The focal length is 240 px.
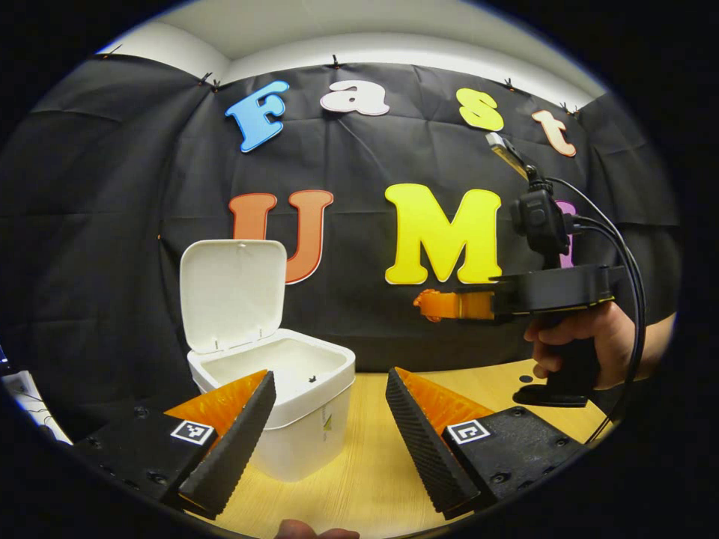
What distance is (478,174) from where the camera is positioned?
0.60 meters

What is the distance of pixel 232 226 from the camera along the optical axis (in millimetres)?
618

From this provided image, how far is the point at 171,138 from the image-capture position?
0.53 meters

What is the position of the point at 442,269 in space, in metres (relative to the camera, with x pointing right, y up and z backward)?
(0.216, 0.002, -0.598)

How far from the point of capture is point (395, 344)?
64.2 cm

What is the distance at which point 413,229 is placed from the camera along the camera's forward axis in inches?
23.41

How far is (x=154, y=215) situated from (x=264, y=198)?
0.40 meters

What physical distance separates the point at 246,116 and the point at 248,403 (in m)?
0.90

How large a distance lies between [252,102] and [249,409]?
37.91 inches

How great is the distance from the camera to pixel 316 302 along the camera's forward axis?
0.63 m

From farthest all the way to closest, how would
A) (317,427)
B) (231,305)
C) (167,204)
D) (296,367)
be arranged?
(167,204) > (296,367) > (231,305) > (317,427)

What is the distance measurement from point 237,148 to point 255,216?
0.29 metres

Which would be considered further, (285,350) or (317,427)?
(285,350)

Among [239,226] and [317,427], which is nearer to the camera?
[317,427]

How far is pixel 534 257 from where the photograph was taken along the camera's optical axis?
0.58 m

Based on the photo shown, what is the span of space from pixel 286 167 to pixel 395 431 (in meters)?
0.83

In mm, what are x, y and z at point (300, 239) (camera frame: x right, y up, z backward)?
(-154, 92, -615)

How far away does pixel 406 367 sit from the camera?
66.8cm

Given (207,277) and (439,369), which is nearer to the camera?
(207,277)

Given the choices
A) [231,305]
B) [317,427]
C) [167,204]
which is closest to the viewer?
[317,427]

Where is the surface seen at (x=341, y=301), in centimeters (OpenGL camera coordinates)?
(-4.8, -9.6, -62.6)

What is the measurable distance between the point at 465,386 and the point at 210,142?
3.887 ft

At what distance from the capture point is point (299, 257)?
0.62 meters
